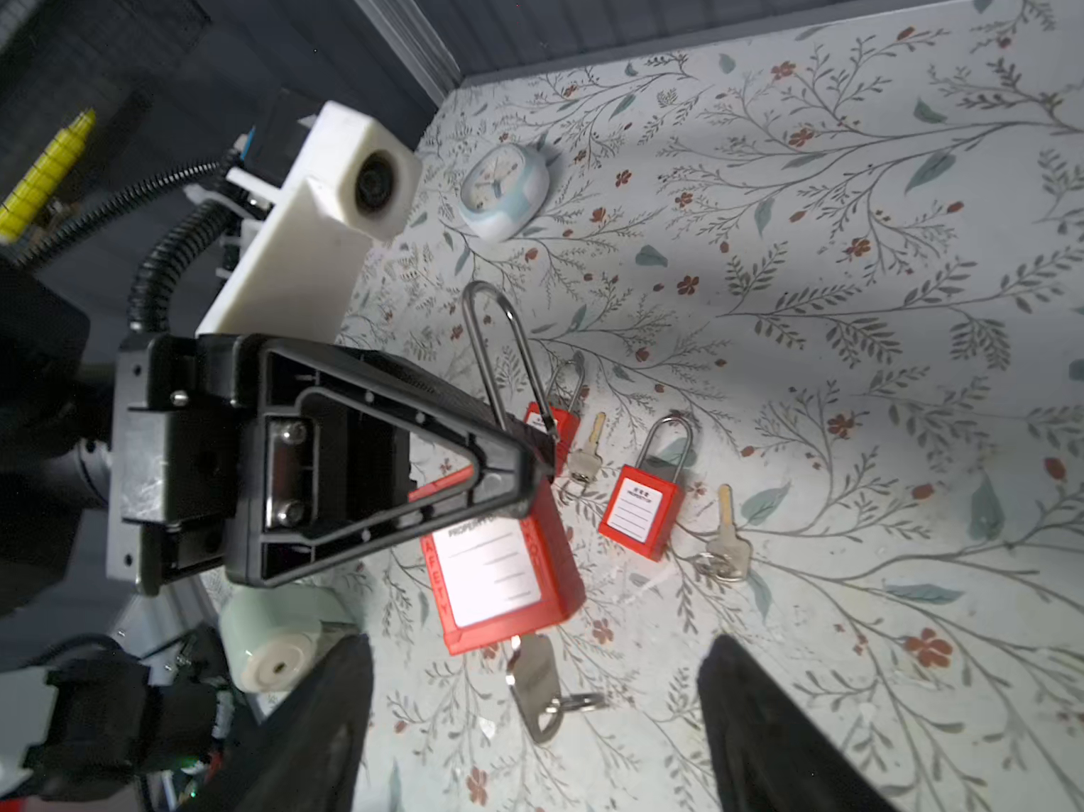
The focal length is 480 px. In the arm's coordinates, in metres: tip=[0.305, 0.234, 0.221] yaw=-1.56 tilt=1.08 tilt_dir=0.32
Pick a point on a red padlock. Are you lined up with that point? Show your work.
Red padlock: at (644, 502)
Where the gripper would land if lowered vertically: (731, 675)
Offset right in the picture ≈ -0.030 m
Offset up in the picture ≈ 0.088 m
Picture right, in the arm's axes = (cos(yaw), sin(yaw)) = (cos(-1.56), sin(-1.56)) = (0.011, -1.000)
Picture up, in the arm's axes = (-sin(yaw), cos(yaw)) = (1.000, 0.011)
Move = offset right × picture right + offset up × picture up = -0.030 × (0.011, -1.000) + 0.088 × (1.000, 0.011) = (0.088, 0.031) m
Target = tip + move = (0.305, 0.234) + (0.088, 0.031) = (0.393, 0.265) m
Length of the move = √(0.088² + 0.031²) = 0.093 m
Lined up (within 0.02 m)? 0.093 ≥ 0.02, so no
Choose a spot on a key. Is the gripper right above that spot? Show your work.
Key: at (583, 461)
Where the gripper would land if lowered vertically: (731, 675)
Offset right in the picture ≈ -0.078 m
Offset up in the picture ≈ 0.131 m
Picture right, in the arm's axes = (cos(yaw), sin(yaw)) = (cos(-1.56), sin(-1.56)) = (0.011, -1.000)
Picture up, in the arm's axes = (-sin(yaw), cos(yaw)) = (1.000, 0.011)
Move = offset right × picture right + offset up × picture up = -0.078 × (0.011, -1.000) + 0.131 × (1.000, 0.011) = (0.130, 0.079) m
Target = tip + move = (0.305, 0.234) + (0.130, 0.079) = (0.435, 0.313) m
Length of the move = √(0.130² + 0.079²) = 0.152 m
Lined up (within 0.02 m)? 0.152 ≥ 0.02, so no
